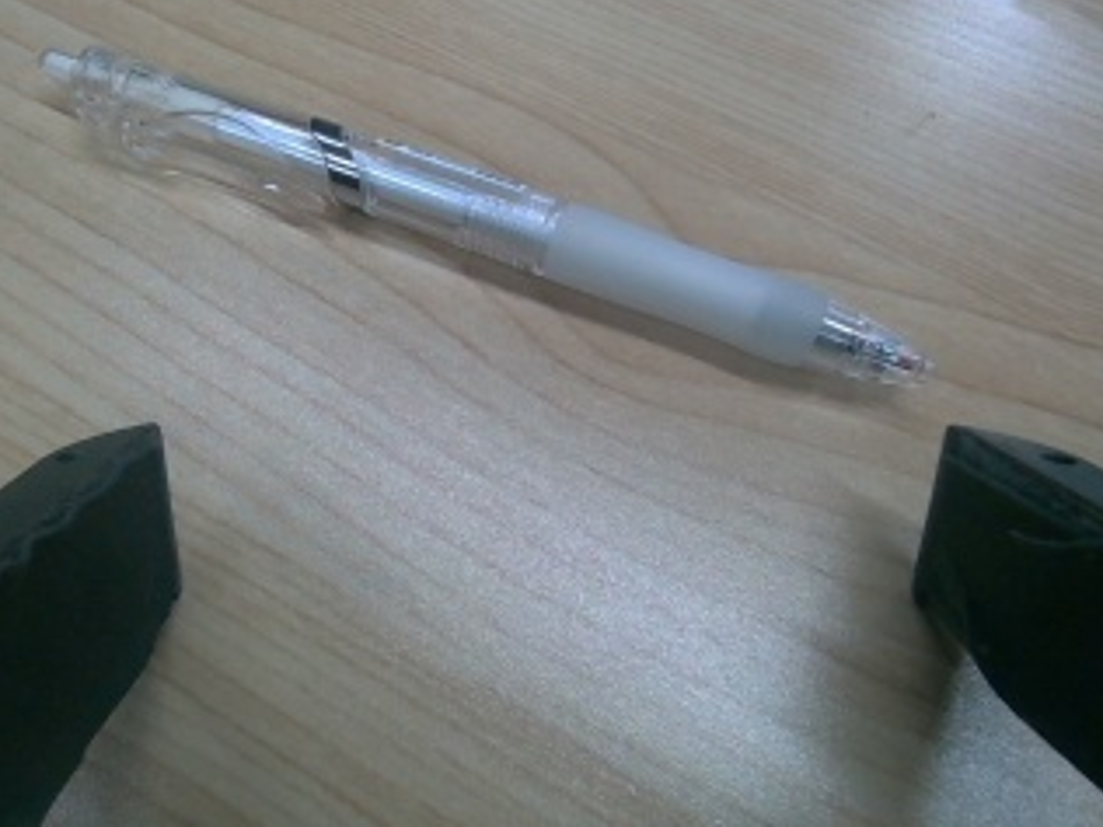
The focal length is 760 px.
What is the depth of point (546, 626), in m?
0.10
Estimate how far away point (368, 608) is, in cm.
9.5
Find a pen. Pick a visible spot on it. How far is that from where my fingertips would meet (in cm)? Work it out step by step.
Where the fingertips would meet: at (537, 451), depth ≈ 11.2 cm
Pen: at (172, 127), depth ≈ 12.5 cm
Forward = object depth - fingertip depth = 12.5 - 11.2 = 1.3 cm
Right of the fingertips ≈ -5.9 cm
Down from the fingertips ≈ -5.3 cm
Total distance = √(forward² + right² + down²) = √(1.3² + (-5.9)² + (-5.3)²) = 8.0 cm
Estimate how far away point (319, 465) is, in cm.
10.4
